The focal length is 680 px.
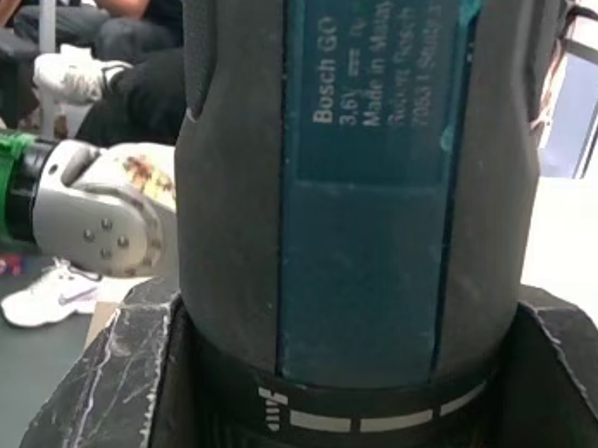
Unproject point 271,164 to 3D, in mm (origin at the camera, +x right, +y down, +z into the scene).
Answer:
(-3, -5, 62)

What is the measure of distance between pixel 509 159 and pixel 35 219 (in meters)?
0.291

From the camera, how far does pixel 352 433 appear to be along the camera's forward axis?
7.1 centimetres

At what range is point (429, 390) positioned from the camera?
0.070 meters

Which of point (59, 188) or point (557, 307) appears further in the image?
point (59, 188)

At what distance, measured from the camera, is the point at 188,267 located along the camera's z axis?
73 millimetres

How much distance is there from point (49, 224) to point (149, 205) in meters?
0.049

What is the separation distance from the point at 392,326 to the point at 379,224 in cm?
1.1

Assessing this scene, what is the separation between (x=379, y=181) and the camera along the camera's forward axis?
0.200ft

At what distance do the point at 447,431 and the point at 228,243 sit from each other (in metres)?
0.033

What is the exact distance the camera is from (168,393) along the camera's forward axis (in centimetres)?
6.6

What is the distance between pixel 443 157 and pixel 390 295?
0.014 m

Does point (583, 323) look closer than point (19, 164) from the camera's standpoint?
Yes

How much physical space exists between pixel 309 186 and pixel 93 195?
0.264 meters

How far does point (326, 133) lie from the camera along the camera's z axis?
2.37 inches

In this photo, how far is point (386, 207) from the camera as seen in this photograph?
6.2 centimetres

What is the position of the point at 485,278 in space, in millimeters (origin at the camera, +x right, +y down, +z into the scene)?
(18, 5, 67)

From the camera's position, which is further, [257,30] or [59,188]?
[59,188]

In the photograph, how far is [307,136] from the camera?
0.198 feet

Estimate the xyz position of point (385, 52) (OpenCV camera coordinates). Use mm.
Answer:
(7, -15, 58)

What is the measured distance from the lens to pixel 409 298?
6.5cm
